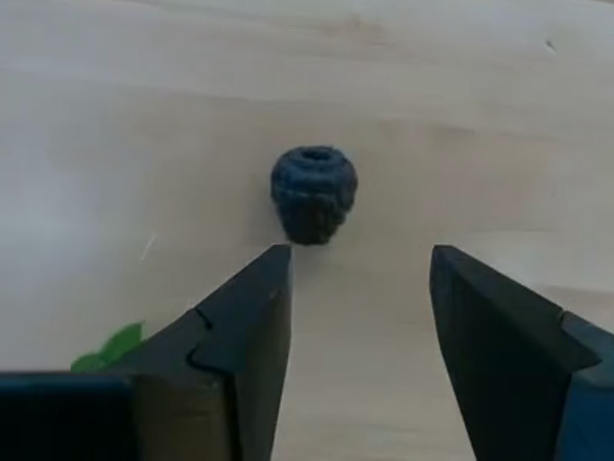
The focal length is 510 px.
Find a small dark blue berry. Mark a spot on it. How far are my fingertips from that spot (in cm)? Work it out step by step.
Where the fingertips would meet: pixel (372, 272), depth ≈ 11.0 cm
Small dark blue berry: pixel (314, 192), depth ≈ 13.0 cm
Ahead = object depth - fingertip depth = 13.0 - 11.0 = 2.0 cm
Right of the fingertips ≈ -1.3 cm
Down from the fingertips ≈ -1.7 cm
Straight-line distance = √(ahead² + right² + down²) = √(2.0² + (-1.3)² + (-1.7)²) = 2.9 cm
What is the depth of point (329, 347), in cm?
15.2
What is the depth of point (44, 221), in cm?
14.2
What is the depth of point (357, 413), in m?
0.154
